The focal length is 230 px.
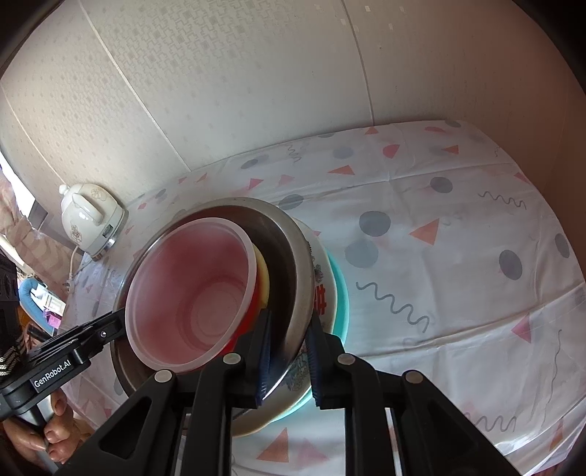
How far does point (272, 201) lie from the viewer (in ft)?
0.91

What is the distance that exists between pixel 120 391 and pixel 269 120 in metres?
0.49

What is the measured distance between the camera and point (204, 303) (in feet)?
0.59

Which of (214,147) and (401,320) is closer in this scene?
(401,320)

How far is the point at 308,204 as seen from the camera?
25.1cm

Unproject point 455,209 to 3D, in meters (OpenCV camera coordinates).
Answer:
(0.172, -0.047, 0.182)

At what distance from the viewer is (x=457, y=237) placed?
0.17 m

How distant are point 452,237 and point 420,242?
0.04 metres

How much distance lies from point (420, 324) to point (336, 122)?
1.210ft

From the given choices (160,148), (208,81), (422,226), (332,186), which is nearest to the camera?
(422,226)

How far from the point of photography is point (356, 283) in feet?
0.60

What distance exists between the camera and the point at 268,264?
0.478 ft

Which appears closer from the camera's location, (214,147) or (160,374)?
(160,374)

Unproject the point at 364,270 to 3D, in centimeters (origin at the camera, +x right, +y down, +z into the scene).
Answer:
(6.5, 1.3, 18.6)

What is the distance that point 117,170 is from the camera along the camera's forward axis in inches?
15.70

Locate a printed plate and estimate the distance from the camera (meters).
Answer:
(322,271), 0.142 meters

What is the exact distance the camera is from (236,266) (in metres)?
0.17

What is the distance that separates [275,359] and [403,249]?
0.15m
